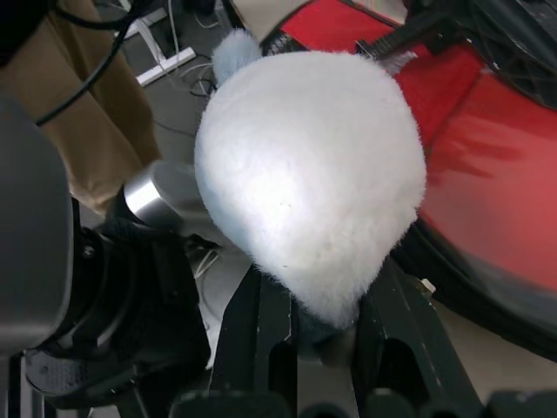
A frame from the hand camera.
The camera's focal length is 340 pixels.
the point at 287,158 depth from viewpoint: 6 centimeters
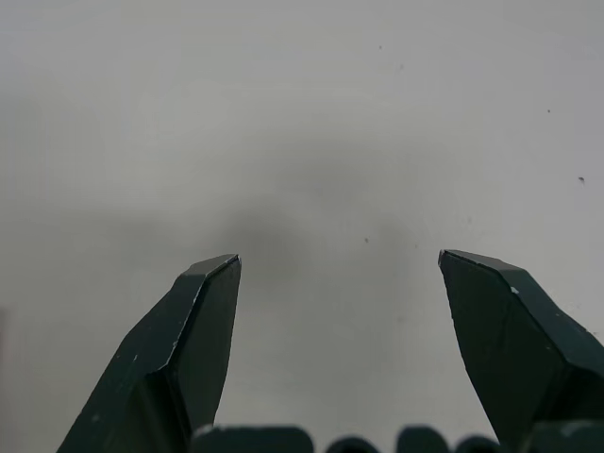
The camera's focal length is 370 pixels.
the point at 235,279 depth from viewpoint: 10 centimeters
